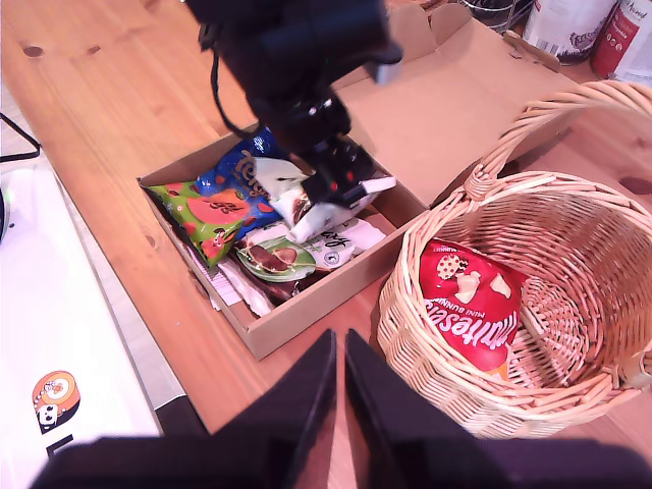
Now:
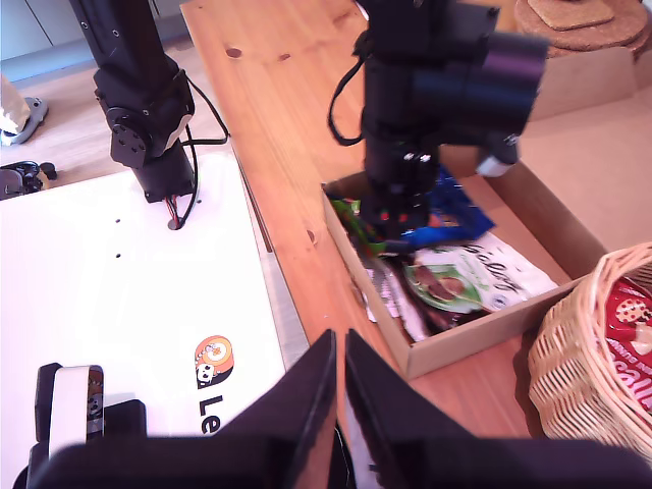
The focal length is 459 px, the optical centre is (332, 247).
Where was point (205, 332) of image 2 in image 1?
[42, 371]
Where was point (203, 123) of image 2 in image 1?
[6, 136]
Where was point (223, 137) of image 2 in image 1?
[34, 149]
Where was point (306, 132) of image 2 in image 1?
[129, 130]
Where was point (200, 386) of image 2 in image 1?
[44, 430]
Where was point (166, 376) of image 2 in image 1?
[3, 429]
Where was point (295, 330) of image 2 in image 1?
[147, 344]
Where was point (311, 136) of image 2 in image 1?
[135, 132]
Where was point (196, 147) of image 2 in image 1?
[0, 164]
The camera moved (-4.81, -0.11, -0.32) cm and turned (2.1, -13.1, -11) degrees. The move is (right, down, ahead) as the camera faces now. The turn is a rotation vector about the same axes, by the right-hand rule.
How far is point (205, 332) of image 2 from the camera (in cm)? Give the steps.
Same point in image 1: (42, 371)
Lens distortion: small
With the camera's turn undone = (42, 371) rotated by (-2.1, 13.1, 11) degrees = (153, 332)
Shift in x = 153 − 205 = -52 px
Pixels from centre = 153 − 332 = -179 px
Depth = (focal length × move right − pixels from centre × move ahead) ÷ shift = (459 × (-4.81) − (-179) × (-0.32)) ÷ (-52) = (-2207.79 − 57.28) ÷ (-52) = -2265.07 ÷ (-52) = 43.6 cm
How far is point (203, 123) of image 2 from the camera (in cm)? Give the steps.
Same point in image 1: (6, 136)
Lens distortion: small
With the camera's turn undone = (6, 136) rotated by (-2.1, 13.1, 11) degrees = (167, 122)
Shift in x = 167 − 203 = -36 px
Pixels from centre = 167 − 332 = -165 px
Depth = (focal length × move right − pixels from centre × move ahead) ÷ shift = (459 × (-4.81) − (-165) × (-0.32)) ÷ (-36) = (-2207.79 − 52.8) ÷ (-36) = -2260.59 ÷ (-36) = 62.8 cm
